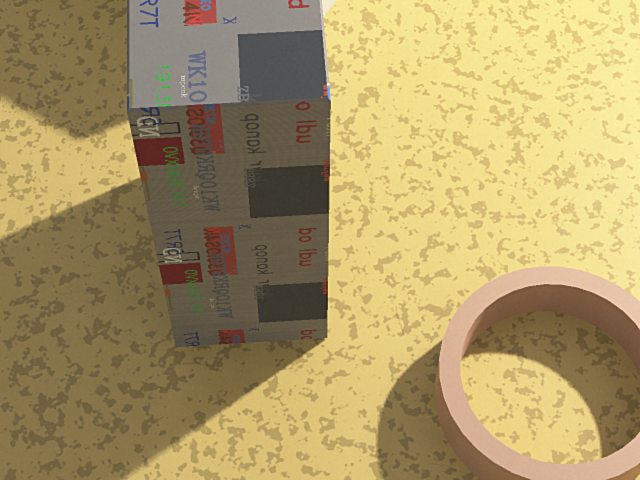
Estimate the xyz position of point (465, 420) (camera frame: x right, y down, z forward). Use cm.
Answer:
(5.5, 6.8, 51.8)

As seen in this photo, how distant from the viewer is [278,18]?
432 millimetres

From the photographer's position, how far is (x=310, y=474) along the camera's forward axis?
533 millimetres

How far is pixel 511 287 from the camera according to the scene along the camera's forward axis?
1.793 feet

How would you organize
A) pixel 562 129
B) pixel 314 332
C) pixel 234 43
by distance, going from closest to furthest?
pixel 234 43
pixel 314 332
pixel 562 129

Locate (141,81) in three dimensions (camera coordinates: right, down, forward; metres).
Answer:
(-0.055, -0.049, 0.420)

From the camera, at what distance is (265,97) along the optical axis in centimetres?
41.7

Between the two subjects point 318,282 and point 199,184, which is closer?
point 199,184

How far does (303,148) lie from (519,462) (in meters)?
0.15

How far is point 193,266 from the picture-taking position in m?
0.50

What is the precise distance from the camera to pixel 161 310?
56.8 centimetres

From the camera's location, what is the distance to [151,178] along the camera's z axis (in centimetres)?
44.8

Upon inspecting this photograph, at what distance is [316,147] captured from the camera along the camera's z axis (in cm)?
43.9

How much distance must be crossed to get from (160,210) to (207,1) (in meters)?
0.07

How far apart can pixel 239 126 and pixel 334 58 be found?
215 mm

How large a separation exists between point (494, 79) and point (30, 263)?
22.4 centimetres

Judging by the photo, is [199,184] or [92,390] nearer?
[199,184]
